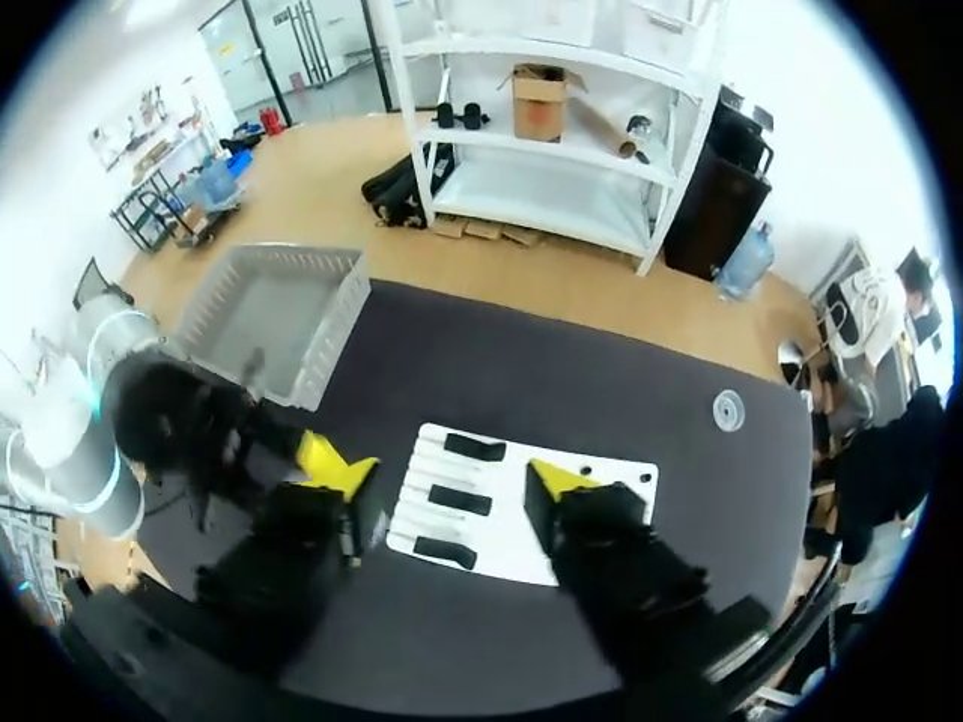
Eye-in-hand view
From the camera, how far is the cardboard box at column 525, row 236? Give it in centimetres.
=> 146.8 cm
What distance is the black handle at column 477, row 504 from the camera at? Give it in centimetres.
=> 30.3 cm
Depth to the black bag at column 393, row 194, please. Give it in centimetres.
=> 150.7 cm
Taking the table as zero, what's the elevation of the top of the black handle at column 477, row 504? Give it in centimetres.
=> 3.1 cm
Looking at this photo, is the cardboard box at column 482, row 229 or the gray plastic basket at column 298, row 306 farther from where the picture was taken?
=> the cardboard box
